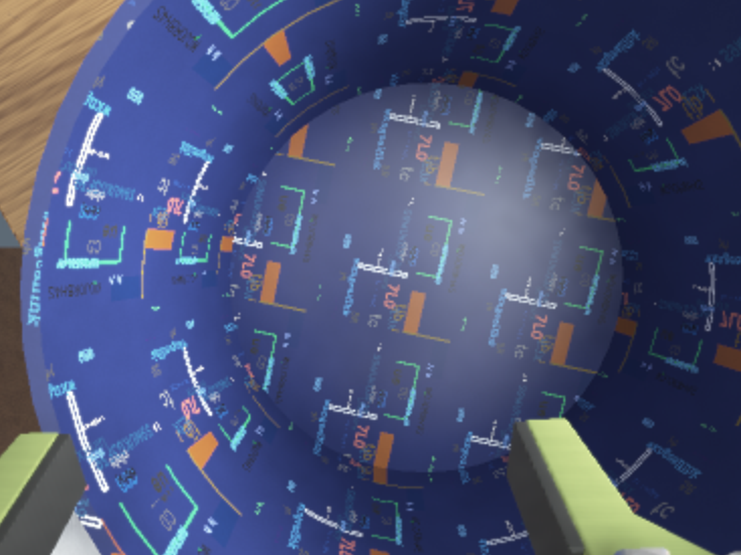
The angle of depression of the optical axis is 87°.
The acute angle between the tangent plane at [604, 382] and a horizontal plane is 84°.
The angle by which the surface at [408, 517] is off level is 85°.
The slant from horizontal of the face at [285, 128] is 84°.
